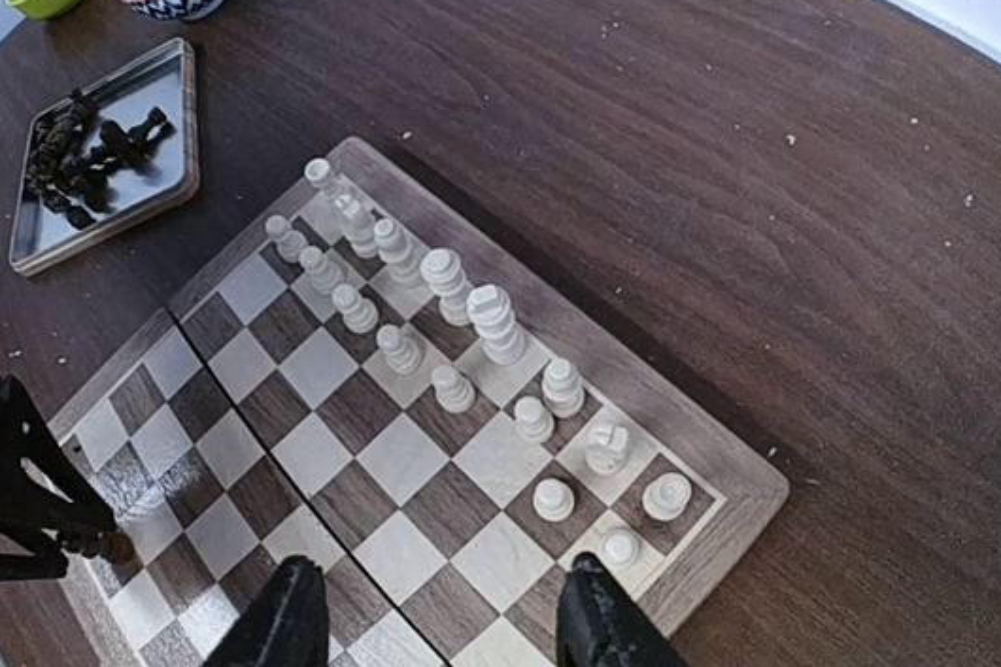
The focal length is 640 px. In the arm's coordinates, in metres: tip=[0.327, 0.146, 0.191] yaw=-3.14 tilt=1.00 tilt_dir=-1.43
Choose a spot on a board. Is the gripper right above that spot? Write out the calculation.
Board: at (282, 407)
Going straight down, the gripper lands at: (529, 596)
Error right in the picture ≈ -0.109 m
Error up in the picture ≈ 0.087 m
Picture right, in the arm's axes = (cos(yaw), sin(yaw)) = (cos(-3.14), sin(-3.14)) = (-1.000, -0.002)
Picture up, in the arm's axes = (-sin(yaw), cos(yaw)) = (0.002, -1.000)
Move = error right × picture right + error up × picture up = -0.109 × (-1.000, -0.002) + 0.087 × (0.002, -1.000) = (0.109, -0.087) m
Target = tip + move = (0.327, 0.146) + (0.109, -0.087) = (0.436, 0.059) m
Distance to move = √(0.109² + (-0.087)²) = 0.139 m
Lined up (within 0.02 m)? 0.139 ≥ 0.02, so no
